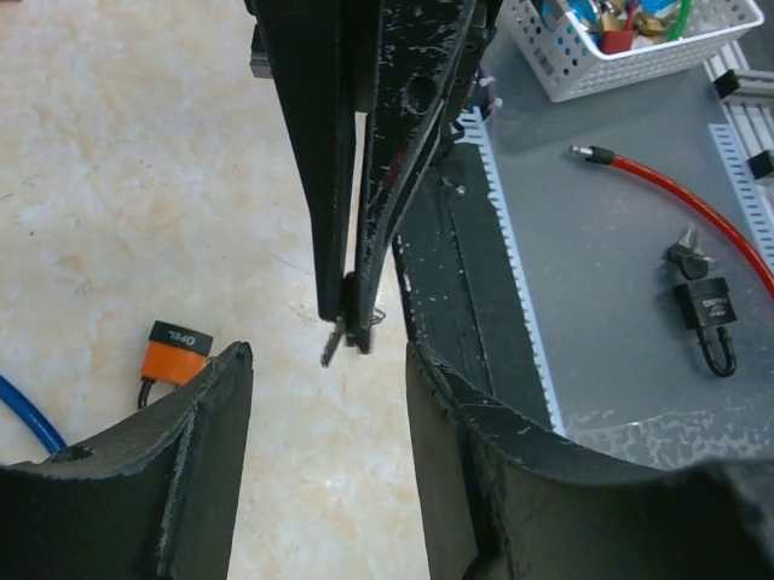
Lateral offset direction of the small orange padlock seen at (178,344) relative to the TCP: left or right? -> Left.
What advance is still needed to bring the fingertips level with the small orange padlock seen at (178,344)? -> About 13.7 cm.
